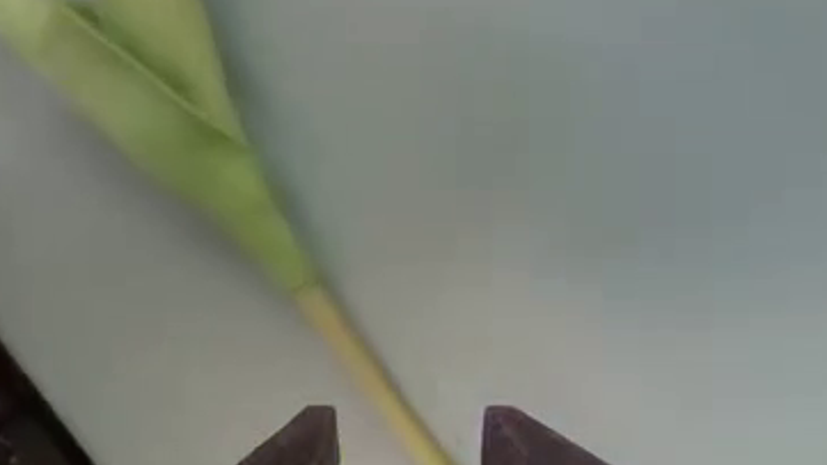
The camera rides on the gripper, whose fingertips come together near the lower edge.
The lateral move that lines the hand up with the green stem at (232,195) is 3.1 cm left.
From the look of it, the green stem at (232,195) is 13.3 cm from the camera.
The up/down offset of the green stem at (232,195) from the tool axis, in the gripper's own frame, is 3.0 cm up.
